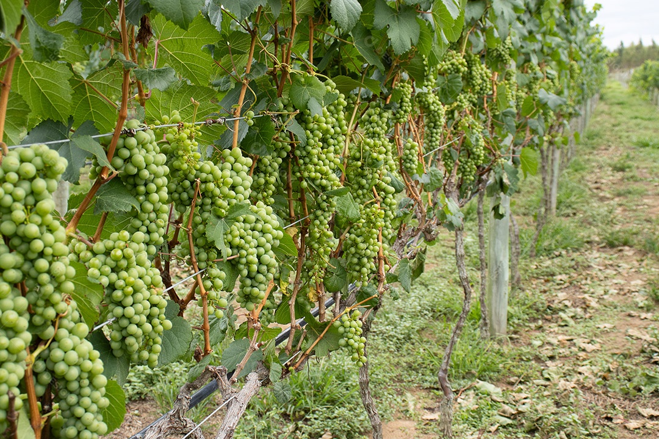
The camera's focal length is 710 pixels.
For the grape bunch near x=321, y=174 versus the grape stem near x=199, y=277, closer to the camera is the grape stem.
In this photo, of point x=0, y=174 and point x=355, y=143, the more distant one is point x=355, y=143.
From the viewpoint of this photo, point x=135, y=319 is 0.90 metres away.
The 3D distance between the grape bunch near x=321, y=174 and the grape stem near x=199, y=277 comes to 0.33 metres.
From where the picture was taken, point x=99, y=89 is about 1.00 metres away.
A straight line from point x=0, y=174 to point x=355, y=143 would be 0.86 metres long.
